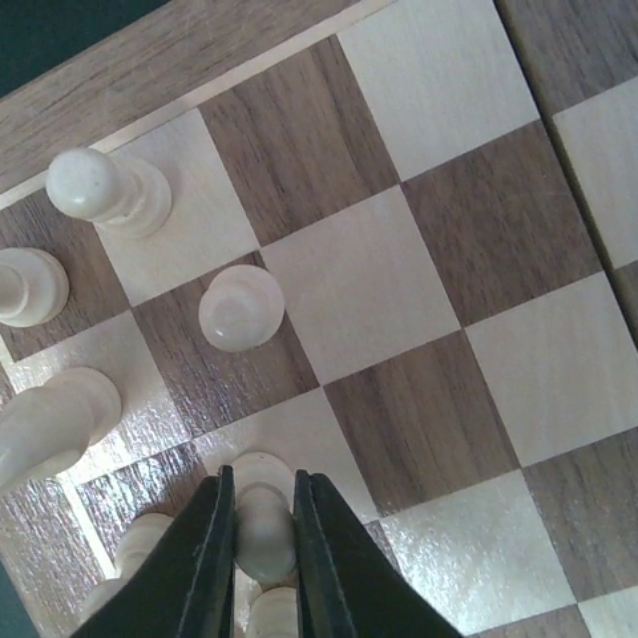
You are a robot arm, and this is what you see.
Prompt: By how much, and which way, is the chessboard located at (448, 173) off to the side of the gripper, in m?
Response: Something like 0.034 m right.

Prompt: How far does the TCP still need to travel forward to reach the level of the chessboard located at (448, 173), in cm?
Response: 2.9 cm or so.

